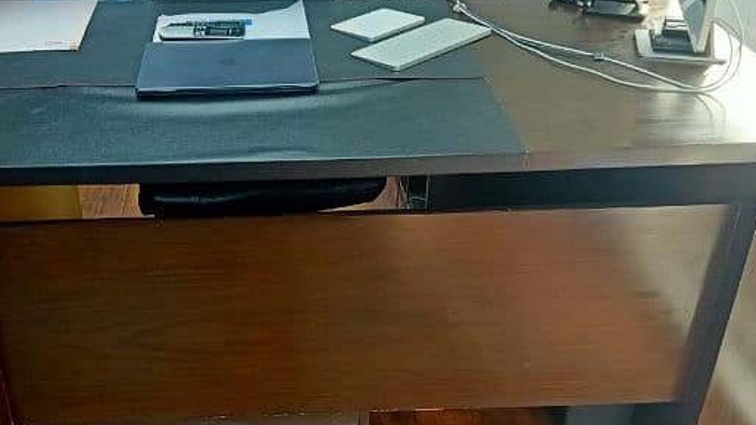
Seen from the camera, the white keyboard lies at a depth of 2.0 metres.
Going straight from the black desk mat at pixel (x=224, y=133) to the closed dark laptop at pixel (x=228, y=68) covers 0.2 metres.
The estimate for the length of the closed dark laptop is 0.3 metres.
